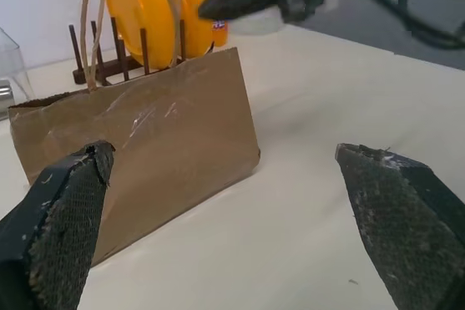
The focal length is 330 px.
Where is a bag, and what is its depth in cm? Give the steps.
Position in the image: (178, 124)
Endpoints: (23, 168), (225, 50)
Span in the image = √((225 − 23)² + (168 − 50)²) = 234 px
True span ≈ 18.4 cm
Depth = focal length × true span ÷ span in the image = 330 × 18.4 ÷ 234 = 25.9 cm
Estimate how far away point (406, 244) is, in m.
0.071
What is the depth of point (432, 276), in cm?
6.3
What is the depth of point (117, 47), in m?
0.552
